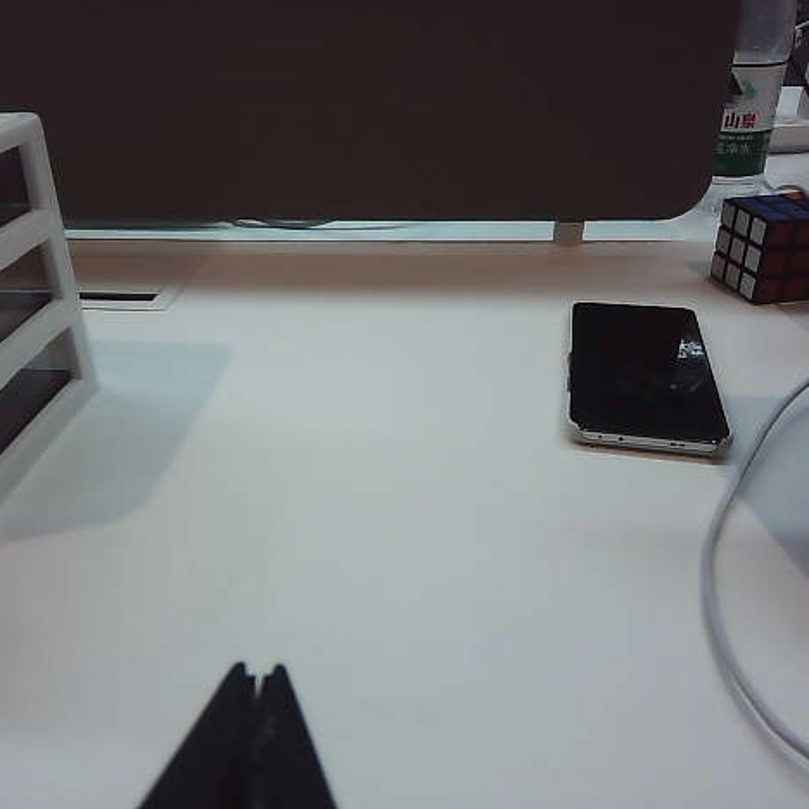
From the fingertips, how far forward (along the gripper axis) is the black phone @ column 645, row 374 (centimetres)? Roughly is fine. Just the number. 33
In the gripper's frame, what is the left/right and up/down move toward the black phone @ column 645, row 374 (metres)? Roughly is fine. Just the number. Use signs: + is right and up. 0.18, -0.14
